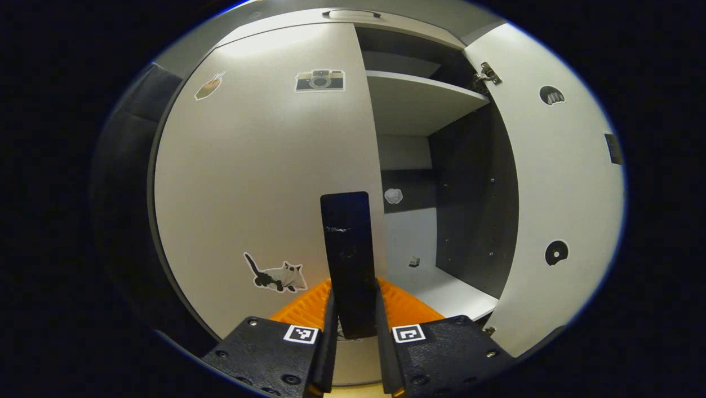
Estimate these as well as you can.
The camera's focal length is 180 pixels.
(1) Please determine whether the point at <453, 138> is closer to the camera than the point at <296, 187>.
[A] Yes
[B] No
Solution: B
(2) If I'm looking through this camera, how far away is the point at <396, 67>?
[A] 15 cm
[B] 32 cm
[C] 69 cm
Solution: B
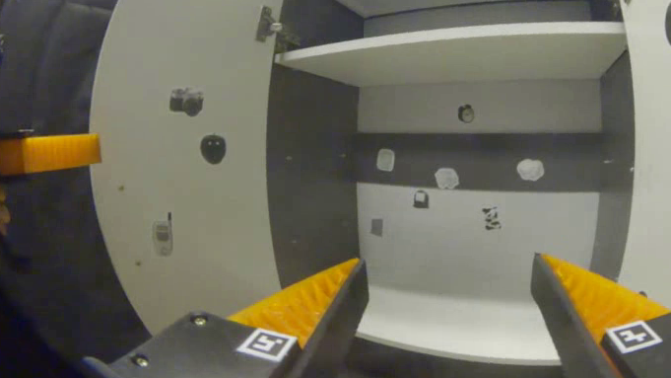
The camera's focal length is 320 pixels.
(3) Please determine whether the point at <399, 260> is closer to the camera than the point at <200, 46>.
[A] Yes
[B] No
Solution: B
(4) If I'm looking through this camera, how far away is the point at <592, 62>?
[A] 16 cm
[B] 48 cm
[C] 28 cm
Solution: C
